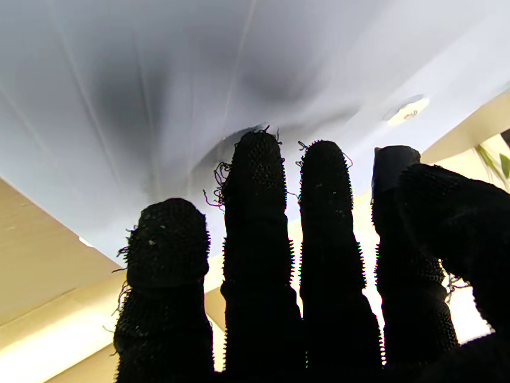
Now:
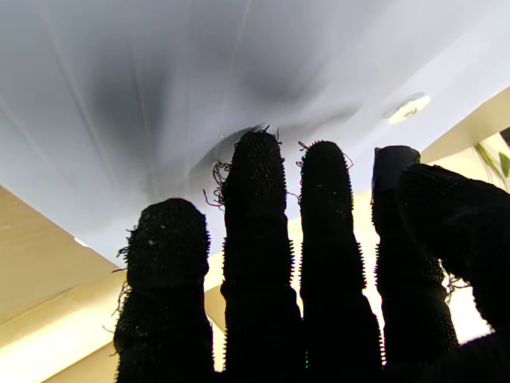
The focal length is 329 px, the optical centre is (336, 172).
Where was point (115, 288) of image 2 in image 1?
[116, 288]
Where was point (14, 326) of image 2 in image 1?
[16, 327]
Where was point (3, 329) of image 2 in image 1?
[6, 329]
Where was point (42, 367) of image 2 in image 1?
[44, 367]
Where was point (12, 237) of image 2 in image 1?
[17, 238]
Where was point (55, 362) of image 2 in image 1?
[57, 363]
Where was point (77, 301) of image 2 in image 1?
[79, 301]
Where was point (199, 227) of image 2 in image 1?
on the gripper
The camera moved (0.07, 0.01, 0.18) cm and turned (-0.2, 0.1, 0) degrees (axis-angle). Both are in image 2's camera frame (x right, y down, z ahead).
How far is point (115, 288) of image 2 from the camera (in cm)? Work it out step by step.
Match in image 1: (116, 288)
Lens distortion: small
Without the rotation = (116, 288) rotated by (0.2, -0.1, 0) degrees = (115, 287)
Parallax in y = 287 - 288 = -1 px, too small to triangulate
Depth ≈ 40.6 cm
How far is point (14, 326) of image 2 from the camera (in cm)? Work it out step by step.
Match in image 1: (16, 327)
Lens distortion: too large to triangulate
Depth ≈ 35.9 cm
